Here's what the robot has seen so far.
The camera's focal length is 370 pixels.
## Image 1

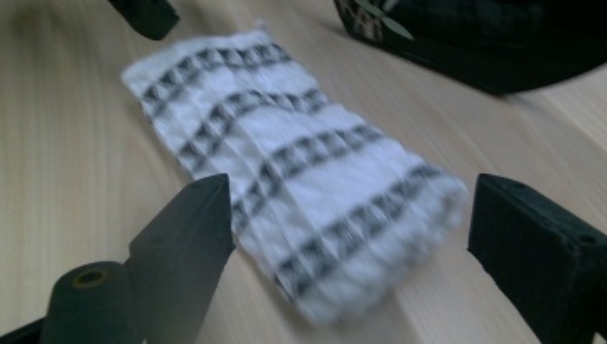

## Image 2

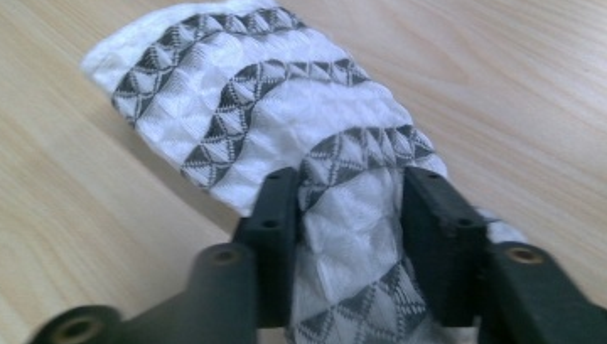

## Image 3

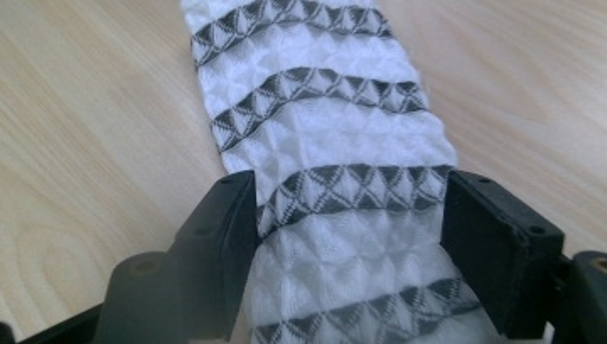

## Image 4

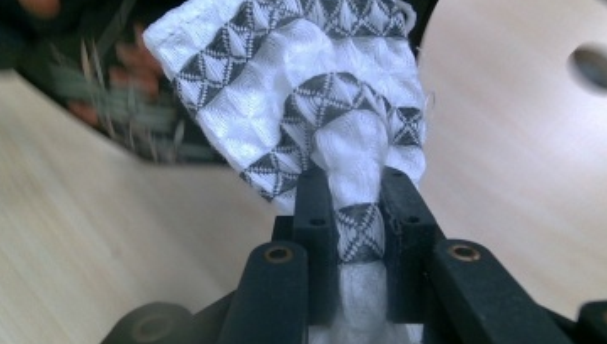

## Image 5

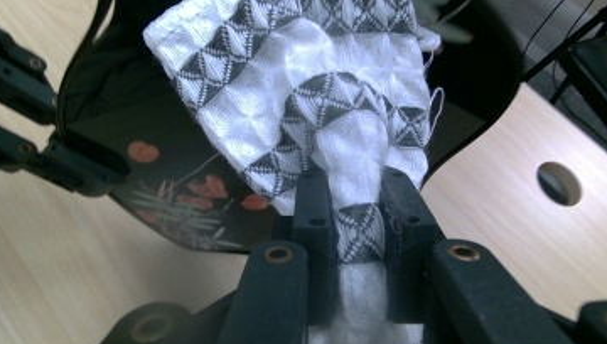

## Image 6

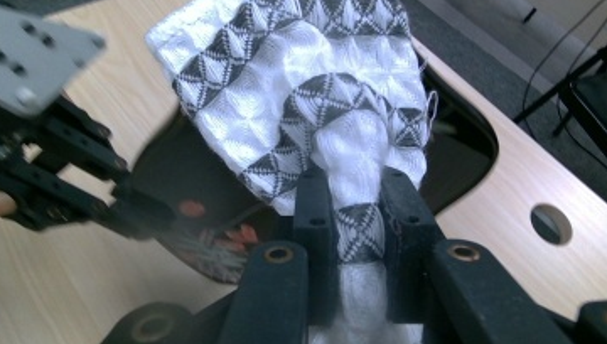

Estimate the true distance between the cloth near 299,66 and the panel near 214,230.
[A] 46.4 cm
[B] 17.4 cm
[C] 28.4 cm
[B] 17.4 cm

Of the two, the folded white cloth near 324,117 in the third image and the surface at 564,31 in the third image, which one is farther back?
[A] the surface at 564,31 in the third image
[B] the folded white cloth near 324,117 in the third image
[A] the surface at 564,31 in the third image

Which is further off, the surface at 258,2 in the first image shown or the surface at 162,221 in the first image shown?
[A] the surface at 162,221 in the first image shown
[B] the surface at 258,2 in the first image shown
[B] the surface at 258,2 in the first image shown

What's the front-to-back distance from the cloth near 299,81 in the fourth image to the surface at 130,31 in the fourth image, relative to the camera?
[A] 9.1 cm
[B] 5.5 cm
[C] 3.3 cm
[B] 5.5 cm

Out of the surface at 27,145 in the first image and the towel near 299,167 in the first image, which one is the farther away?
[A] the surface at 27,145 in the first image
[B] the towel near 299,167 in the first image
[A] the surface at 27,145 in the first image

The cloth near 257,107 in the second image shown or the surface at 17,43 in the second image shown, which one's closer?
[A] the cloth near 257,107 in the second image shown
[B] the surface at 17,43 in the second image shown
[A] the cloth near 257,107 in the second image shown

